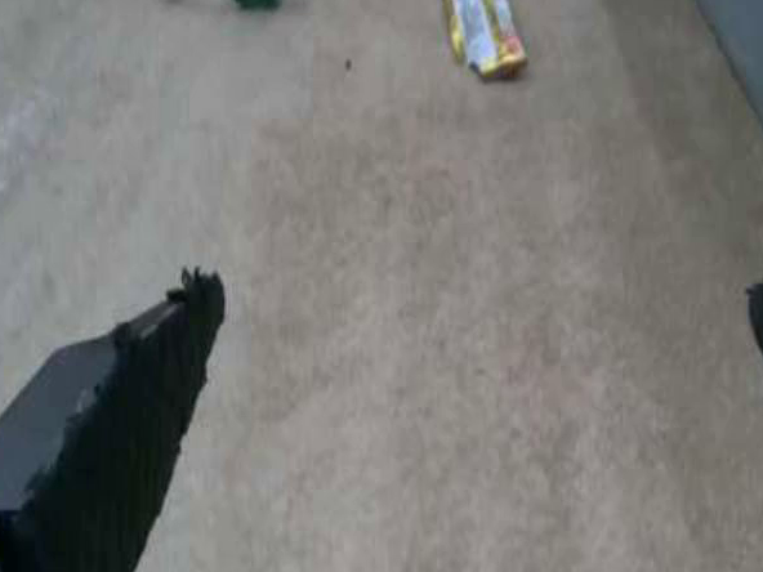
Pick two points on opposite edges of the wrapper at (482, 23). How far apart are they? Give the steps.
Actual size ≈ 7.2 cm
Opposite edges: (449, 35), (512, 14)
Size in the image = √((512 - 449)² + (35 - 14)²) = 66 px
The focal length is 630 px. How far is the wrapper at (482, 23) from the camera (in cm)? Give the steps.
Depth = focal length × actual size / size in the image = 630 × 7.2 / 66 = 68.7 cm
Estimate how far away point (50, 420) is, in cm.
7.4
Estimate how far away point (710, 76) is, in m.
0.69
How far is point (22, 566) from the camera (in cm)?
6.5
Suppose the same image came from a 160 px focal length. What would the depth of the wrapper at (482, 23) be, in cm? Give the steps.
Depth = focal length × actual size / size in the image = 160 × 7.2 / 66 = 17.5 cm
